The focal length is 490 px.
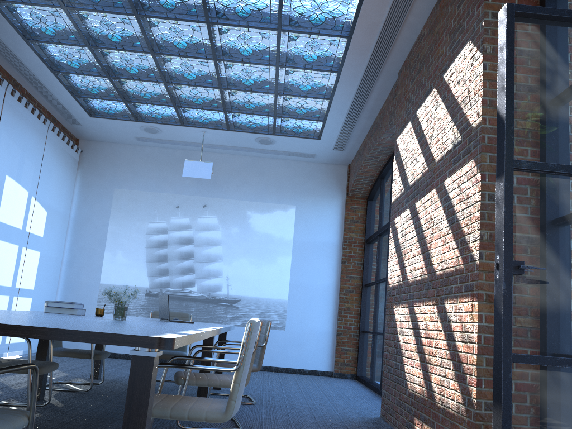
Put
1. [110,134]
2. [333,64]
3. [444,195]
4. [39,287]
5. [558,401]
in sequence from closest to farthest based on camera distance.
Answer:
[558,401], [444,195], [333,64], [39,287], [110,134]

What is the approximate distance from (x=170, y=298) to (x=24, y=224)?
2.75 meters

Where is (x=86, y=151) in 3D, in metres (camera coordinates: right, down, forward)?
(-3.81, -1.59, 9.48)

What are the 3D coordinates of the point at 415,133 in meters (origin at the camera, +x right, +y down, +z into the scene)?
(1.30, -1.02, 4.98)

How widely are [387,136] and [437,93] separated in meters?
2.45

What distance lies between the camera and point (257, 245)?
931cm

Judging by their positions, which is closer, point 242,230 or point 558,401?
point 558,401

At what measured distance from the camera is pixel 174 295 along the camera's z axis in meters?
9.09

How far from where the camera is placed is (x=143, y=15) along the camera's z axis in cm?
531

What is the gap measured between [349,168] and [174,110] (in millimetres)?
3528

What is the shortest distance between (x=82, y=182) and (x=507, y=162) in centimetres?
870

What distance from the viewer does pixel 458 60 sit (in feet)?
12.8

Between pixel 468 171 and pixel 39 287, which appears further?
pixel 39 287

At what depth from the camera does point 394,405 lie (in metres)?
4.81

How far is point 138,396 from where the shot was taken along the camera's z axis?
2.16m

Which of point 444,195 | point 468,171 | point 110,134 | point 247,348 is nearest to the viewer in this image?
point 247,348

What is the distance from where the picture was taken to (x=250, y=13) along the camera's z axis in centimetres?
511

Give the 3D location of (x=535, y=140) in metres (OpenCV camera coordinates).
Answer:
(1.12, -0.42, 2.22)

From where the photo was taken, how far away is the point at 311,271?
927cm

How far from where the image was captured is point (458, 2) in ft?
13.3

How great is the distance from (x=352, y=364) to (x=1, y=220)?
240 inches

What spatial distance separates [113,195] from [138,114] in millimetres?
1996

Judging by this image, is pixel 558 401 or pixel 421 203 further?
pixel 421 203
